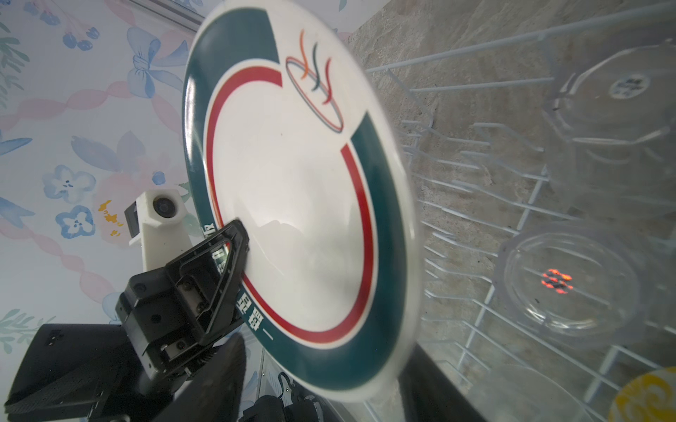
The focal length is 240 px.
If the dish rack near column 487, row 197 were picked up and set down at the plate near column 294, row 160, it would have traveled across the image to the left.
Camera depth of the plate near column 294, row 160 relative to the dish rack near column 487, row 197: closer.
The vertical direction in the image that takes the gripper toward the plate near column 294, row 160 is up.
